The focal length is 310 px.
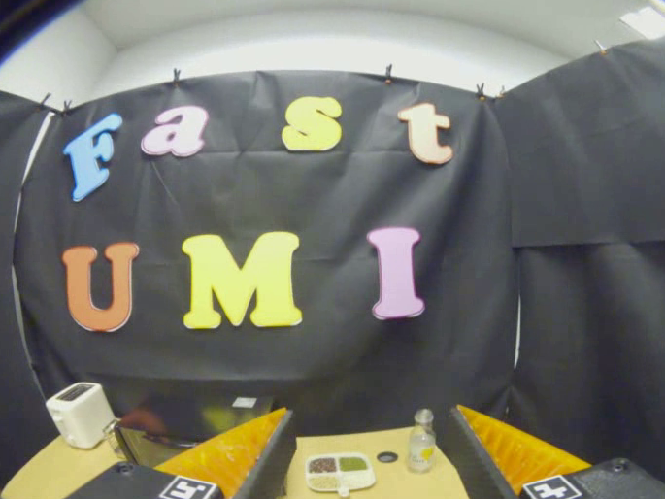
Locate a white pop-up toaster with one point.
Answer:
(80, 414)

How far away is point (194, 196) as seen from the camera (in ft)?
2.957

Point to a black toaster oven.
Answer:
(177,425)

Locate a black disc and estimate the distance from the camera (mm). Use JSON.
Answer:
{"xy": [386, 457], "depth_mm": 614}

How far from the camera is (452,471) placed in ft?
1.660

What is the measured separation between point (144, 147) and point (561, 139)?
136.9cm

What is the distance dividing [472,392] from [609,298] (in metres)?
0.582

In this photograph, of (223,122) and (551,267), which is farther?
(223,122)

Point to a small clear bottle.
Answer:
(421, 442)

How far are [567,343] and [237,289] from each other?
998 millimetres

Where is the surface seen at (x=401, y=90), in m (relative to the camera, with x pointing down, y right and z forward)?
(-0.711, 0.232, 1.032)

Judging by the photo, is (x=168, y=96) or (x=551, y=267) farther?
(x=168, y=96)

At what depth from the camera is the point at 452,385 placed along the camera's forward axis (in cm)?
87.2

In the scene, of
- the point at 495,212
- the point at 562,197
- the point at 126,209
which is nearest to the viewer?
the point at 562,197

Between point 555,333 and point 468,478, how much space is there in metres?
0.915

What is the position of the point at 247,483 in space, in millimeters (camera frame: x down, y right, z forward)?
(84, -32, 70)

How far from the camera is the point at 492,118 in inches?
41.13

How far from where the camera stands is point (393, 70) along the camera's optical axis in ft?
3.405

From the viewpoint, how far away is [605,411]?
470mm

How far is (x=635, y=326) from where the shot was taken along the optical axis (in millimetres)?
463

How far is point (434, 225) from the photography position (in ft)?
3.090
